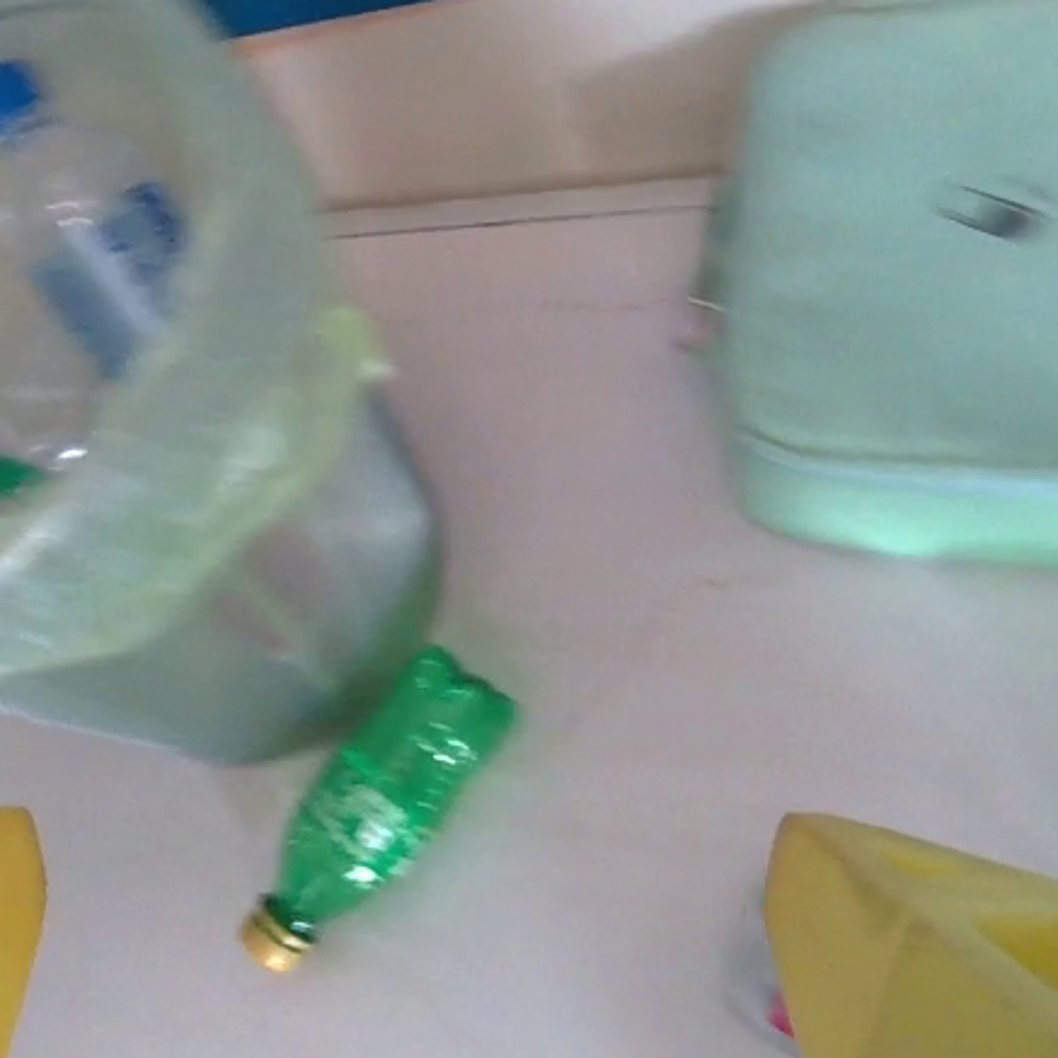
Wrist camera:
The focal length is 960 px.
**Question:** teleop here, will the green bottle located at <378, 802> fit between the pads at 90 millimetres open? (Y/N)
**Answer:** Y

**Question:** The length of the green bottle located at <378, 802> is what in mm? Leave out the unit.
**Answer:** 159

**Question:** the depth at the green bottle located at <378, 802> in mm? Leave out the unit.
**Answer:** 411

